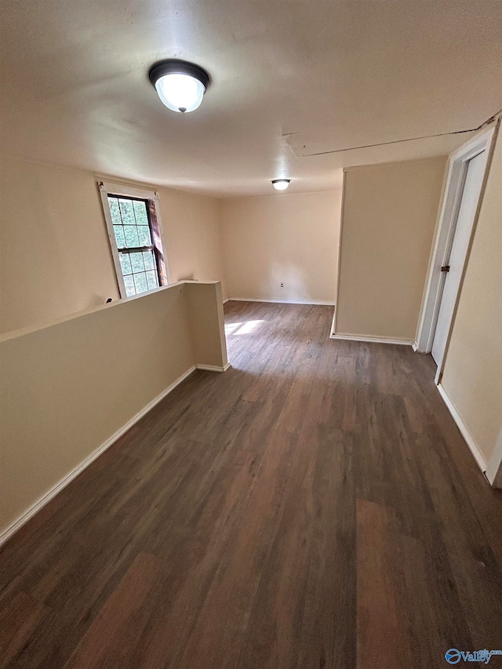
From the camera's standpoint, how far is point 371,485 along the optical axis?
5.69 ft

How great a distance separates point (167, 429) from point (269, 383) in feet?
3.69

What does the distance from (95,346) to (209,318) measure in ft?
4.05

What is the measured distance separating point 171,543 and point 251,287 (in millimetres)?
5361

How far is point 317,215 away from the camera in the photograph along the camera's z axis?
5352mm

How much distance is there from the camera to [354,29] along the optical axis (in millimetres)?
933

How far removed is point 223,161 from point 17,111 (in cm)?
161

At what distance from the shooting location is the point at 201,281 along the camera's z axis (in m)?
2.95

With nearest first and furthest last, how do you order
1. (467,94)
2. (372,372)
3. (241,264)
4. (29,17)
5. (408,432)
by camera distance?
(29,17) → (467,94) → (408,432) → (372,372) → (241,264)

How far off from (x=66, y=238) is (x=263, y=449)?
2801mm

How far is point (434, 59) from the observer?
1.11 m

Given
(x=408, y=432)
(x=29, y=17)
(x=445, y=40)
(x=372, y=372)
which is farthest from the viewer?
(x=372, y=372)

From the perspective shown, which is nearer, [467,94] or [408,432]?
[467,94]

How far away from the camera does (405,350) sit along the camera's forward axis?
3.54m

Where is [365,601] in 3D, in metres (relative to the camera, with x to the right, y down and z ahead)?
(0.50, 1.16, 1.19)

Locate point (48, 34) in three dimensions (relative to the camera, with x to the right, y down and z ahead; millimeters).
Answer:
(-672, -994, 906)

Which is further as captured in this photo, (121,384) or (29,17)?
(121,384)

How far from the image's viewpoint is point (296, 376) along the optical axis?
302cm

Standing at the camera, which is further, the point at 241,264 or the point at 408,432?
the point at 241,264

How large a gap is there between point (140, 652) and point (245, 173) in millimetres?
3904

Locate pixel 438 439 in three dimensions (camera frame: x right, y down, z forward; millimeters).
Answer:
(1422, 796, 2068)

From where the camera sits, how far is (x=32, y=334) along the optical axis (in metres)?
1.60

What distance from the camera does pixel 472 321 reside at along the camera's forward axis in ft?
6.92
